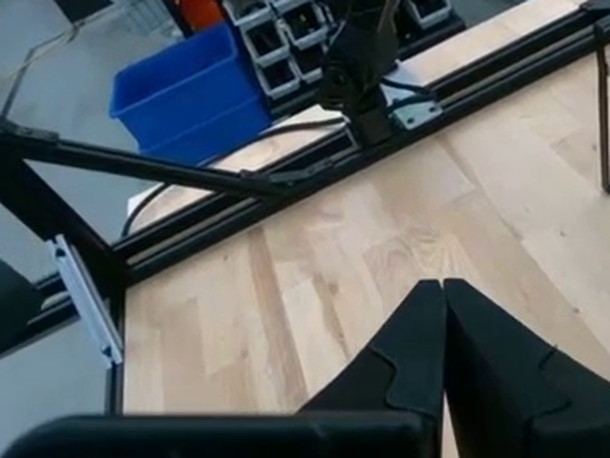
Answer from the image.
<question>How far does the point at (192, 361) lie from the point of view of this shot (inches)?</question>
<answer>Roughly 22.9 in</answer>
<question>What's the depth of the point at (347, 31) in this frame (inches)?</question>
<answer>Roughly 22.1 in</answer>
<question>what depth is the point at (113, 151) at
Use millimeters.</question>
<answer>Roughly 604 mm</answer>
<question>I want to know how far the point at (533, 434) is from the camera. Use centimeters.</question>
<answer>Roughly 5.4 cm</answer>
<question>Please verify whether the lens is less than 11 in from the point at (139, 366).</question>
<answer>No</answer>
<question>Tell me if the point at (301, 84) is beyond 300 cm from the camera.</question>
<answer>No</answer>
